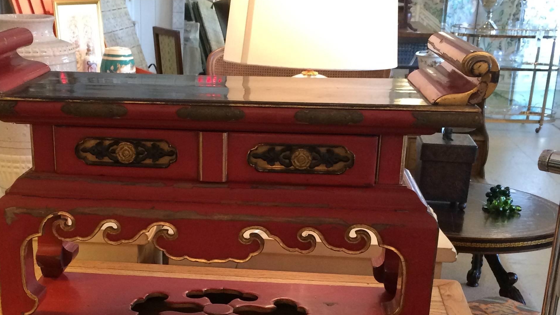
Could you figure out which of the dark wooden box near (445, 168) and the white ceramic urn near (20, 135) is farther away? The dark wooden box.
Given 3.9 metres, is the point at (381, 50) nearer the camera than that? Yes.
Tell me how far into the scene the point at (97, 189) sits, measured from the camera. About 244.8 centimetres.
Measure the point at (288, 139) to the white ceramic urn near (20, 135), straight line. About 77.9 centimetres.
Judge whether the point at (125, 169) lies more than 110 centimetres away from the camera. Yes.
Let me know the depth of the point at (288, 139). About 240.9 centimetres.
